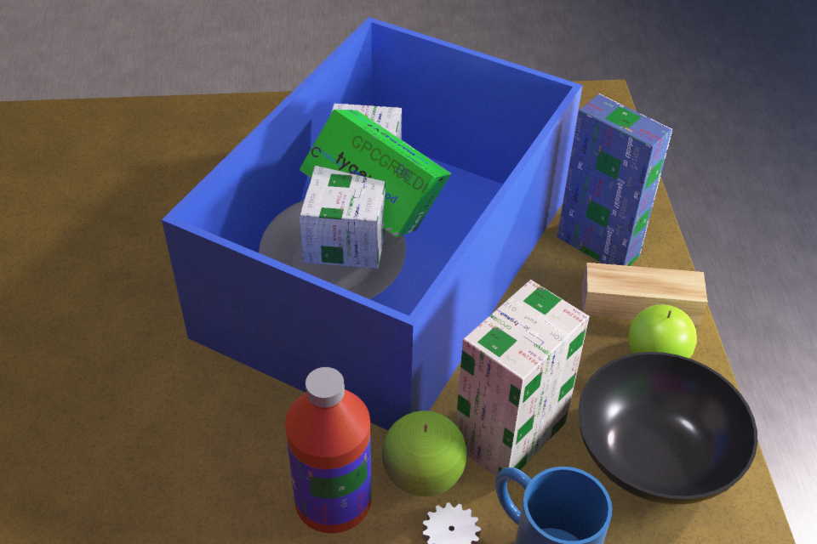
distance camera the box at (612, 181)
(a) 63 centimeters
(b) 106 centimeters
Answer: (b) 106 centimeters
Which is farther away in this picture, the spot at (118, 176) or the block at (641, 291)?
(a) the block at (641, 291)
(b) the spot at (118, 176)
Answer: (b) the spot at (118, 176)
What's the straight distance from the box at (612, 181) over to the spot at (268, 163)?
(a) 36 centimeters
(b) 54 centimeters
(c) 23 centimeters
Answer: (a) 36 centimeters
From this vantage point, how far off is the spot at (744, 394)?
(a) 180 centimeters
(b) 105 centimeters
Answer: (a) 180 centimeters
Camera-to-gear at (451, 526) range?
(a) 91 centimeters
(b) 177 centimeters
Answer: (a) 91 centimeters
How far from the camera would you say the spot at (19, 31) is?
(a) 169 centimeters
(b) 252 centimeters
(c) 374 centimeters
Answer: (b) 252 centimeters
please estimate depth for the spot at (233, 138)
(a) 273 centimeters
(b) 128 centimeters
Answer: (b) 128 centimeters
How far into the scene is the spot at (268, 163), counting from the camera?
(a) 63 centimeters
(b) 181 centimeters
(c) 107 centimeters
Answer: (c) 107 centimeters
